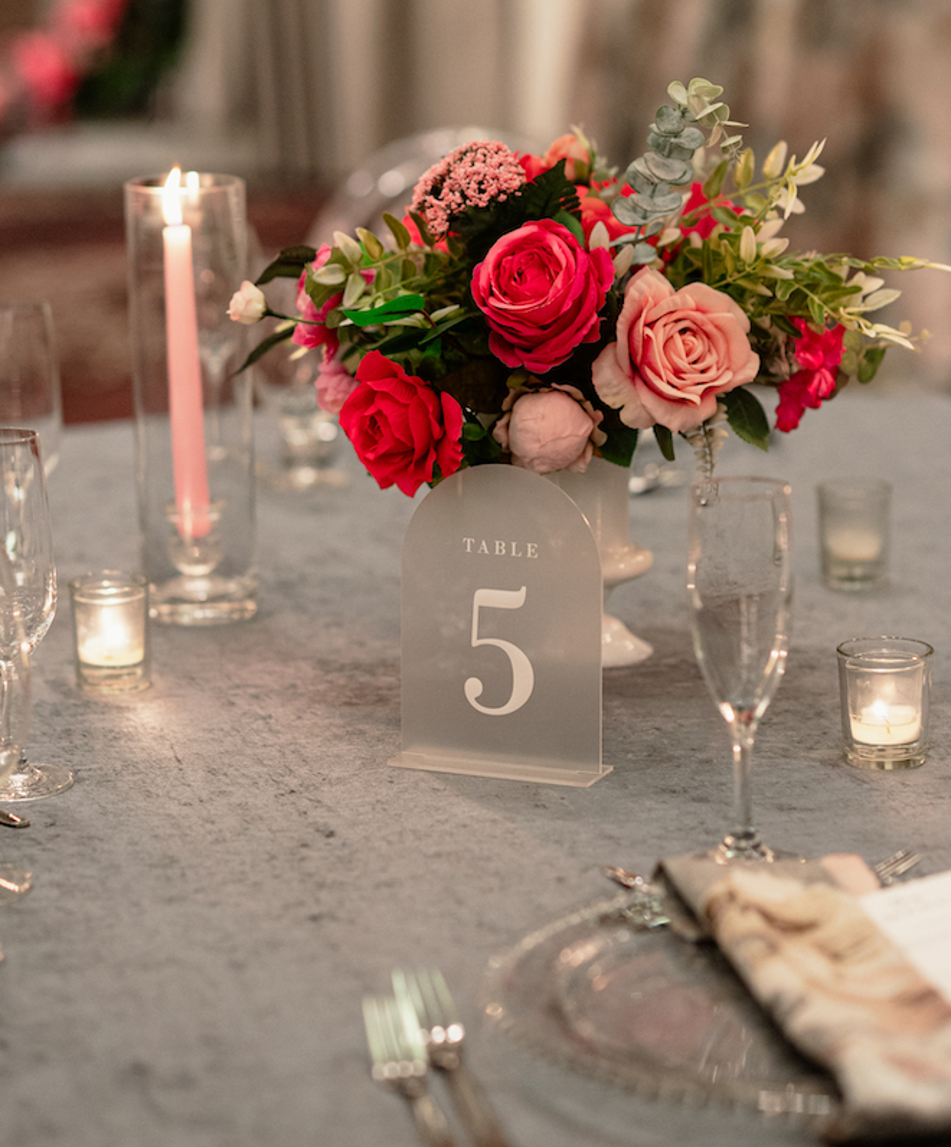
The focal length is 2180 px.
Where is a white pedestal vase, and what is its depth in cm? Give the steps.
Pixel: (611, 549)
Edges: (595, 458), (630, 665)
Apparent size = √((630 − 595)² + (665 − 458)²) = 210 px
Real size ≈ 13.6 cm
Depth = focal length × real size / apparent size = 2180 × 13.6 / 210 = 141.2 cm
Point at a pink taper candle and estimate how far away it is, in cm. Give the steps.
Pixel: (185, 369)
Edges: (173, 170), (193, 536)
Apparent size = √((193 − 173)² + (536 − 170)²) = 367 px
Real size ≈ 26.0 cm
Depth = focal length × real size / apparent size = 2180 × 26.0 / 367 = 154.4 cm
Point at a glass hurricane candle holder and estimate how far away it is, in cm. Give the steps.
Pixel: (190, 396)
Edges: (182, 180), (203, 621)
Apparent size = √((203 − 182)² + (621 − 180)²) = 441 px
Real size ≈ 31.9 cm
Depth = focal length × real size / apparent size = 2180 × 31.9 / 441 = 157.7 cm
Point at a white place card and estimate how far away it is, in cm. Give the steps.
Pixel: (500, 633)
Edges: (492, 466), (509, 777)
Apparent size = √((509 − 492)² + (777 − 466)²) = 311 px
Real size ≈ 18.5 cm
Depth = focal length × real size / apparent size = 2180 × 18.5 / 311 = 129.7 cm
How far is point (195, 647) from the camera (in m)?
1.527
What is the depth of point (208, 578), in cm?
159.7
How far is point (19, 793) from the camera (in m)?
1.272
